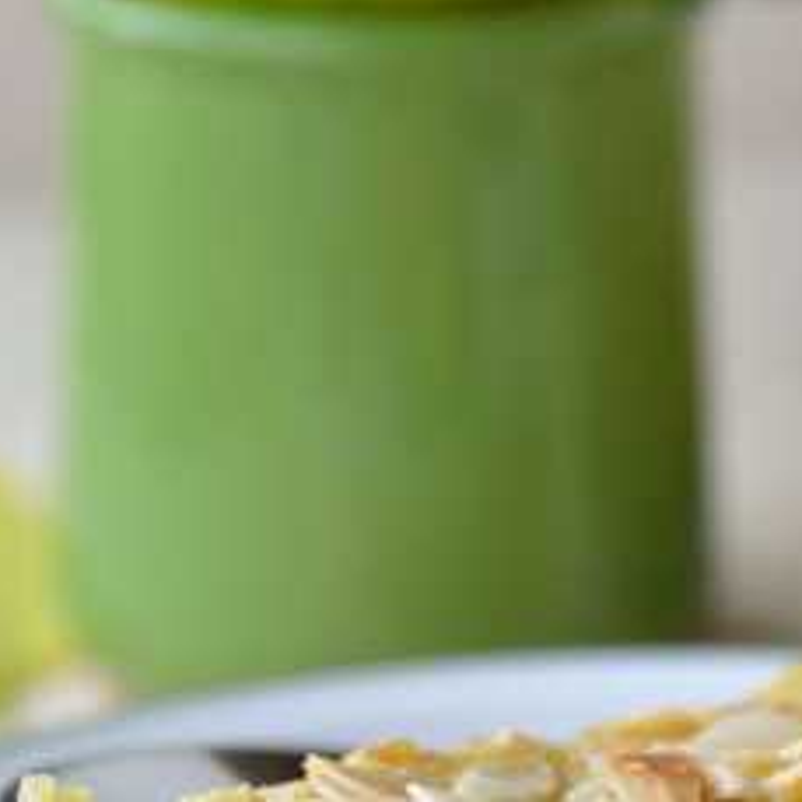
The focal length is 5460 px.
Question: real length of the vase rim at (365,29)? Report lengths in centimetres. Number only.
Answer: 9.5

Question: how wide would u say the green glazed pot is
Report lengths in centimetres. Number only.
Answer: 9.7

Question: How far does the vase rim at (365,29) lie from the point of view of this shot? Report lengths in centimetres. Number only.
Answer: 81.6

